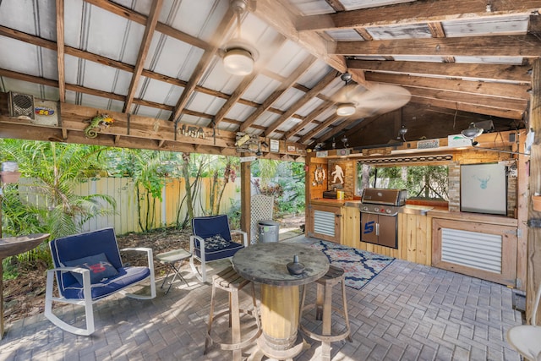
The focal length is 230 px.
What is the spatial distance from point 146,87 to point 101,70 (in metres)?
0.53

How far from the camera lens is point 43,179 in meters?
3.60

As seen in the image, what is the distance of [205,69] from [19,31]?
5.57ft

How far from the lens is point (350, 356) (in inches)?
85.4

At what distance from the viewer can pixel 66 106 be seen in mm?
2916

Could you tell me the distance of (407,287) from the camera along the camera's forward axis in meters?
3.56

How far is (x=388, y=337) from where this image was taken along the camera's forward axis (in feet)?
7.95

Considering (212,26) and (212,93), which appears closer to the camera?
(212,26)

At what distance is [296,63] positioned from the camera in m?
3.39

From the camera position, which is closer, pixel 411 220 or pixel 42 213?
pixel 42 213

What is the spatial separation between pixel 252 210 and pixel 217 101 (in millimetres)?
2651

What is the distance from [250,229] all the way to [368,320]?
3.18 m

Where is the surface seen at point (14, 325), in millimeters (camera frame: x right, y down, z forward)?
(-2971, 1680, 2645)

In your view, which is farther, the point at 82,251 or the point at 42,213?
the point at 42,213

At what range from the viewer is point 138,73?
268cm

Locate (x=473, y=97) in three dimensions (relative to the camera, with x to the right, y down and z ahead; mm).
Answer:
(3085, -1257, 3453)

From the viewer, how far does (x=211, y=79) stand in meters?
3.37

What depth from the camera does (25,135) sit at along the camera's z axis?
2.93 meters

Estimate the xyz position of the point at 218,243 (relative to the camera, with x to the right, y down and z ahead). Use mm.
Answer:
(-930, 1134, 4070)

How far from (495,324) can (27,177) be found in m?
7.11

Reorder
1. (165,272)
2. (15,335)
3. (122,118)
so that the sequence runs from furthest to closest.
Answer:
(165,272), (122,118), (15,335)

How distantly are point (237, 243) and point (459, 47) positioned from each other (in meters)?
3.94

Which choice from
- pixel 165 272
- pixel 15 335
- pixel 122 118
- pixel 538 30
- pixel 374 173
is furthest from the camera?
pixel 374 173
